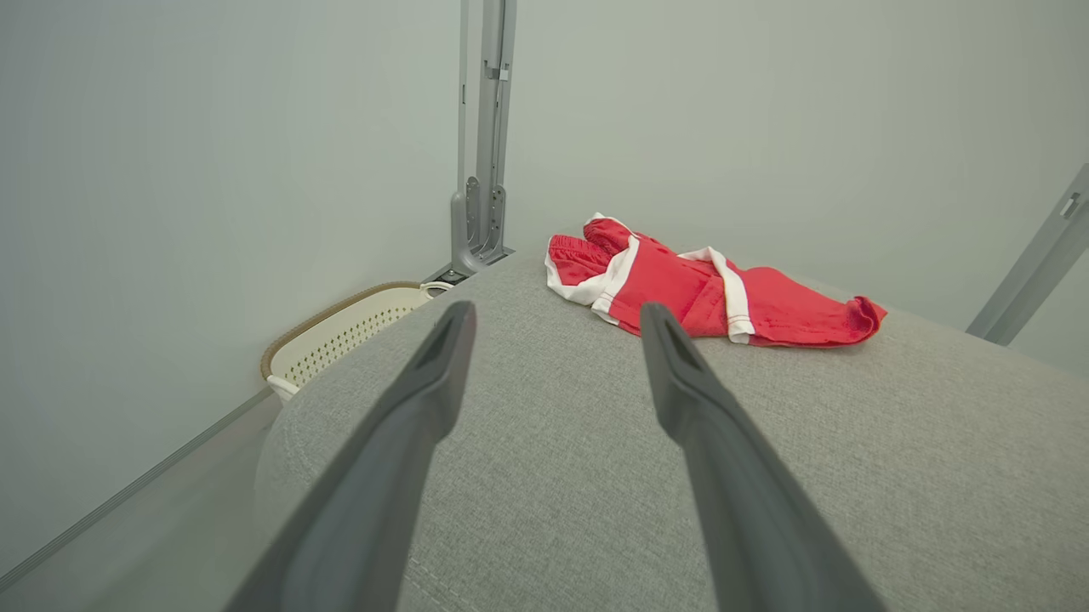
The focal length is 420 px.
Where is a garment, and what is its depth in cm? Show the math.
Position in the image: (618, 270)
Endpoints: (546, 252), (847, 344)
Apparent size = √((847 − 546)² + (344 − 252)²) = 315 px
Real size ≈ 25.9 cm
Depth = focal length × real size / apparent size = 420 × 25.9 / 315 = 34.5 cm
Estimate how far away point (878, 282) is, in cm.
68.3
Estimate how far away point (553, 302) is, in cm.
35.4
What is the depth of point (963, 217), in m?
0.600
